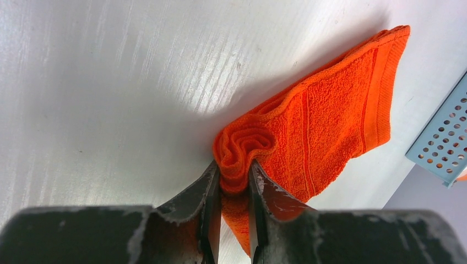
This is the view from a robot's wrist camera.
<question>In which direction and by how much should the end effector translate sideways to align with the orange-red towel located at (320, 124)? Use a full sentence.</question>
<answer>The lateral move that lines the hand up with the orange-red towel located at (320, 124) is 6.4 cm to the right.</answer>
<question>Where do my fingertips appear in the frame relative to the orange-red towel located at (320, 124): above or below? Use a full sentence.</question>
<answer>In the frame, the fingertips are below the orange-red towel located at (320, 124).</answer>
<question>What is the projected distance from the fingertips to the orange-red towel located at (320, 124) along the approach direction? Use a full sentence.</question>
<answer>Looking down the gripper's axis, the fingertips are behind the orange-red towel located at (320, 124) by 3.7 cm.</answer>
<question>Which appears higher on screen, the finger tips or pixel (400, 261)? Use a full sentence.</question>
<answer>The finger tips are higher in the 2D image.</answer>
